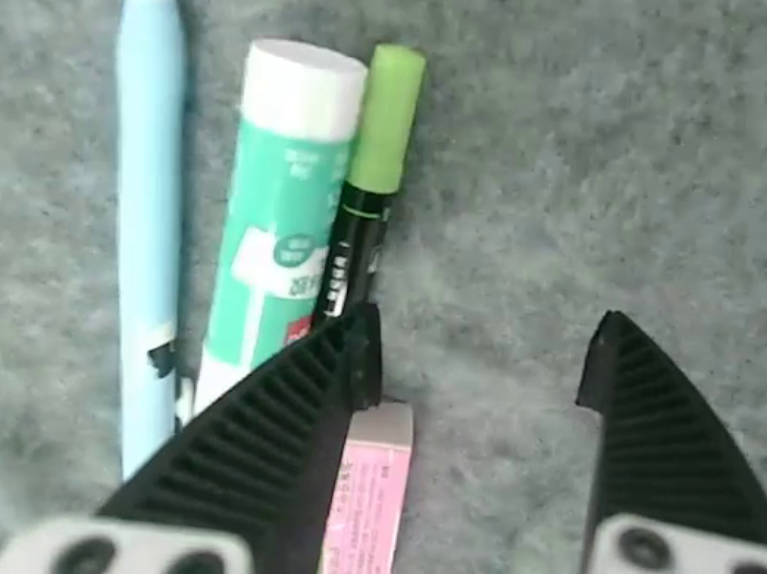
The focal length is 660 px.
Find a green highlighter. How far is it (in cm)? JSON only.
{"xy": [375, 162], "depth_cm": 11.9}
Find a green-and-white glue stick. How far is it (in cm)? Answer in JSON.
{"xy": [276, 207], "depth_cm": 11.4}
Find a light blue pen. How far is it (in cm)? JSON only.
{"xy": [149, 193], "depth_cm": 11.9}
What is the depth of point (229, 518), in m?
0.08
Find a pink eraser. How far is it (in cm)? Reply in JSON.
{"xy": [365, 488], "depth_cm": 13.8}
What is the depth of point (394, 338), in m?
0.14
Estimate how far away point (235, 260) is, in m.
0.12
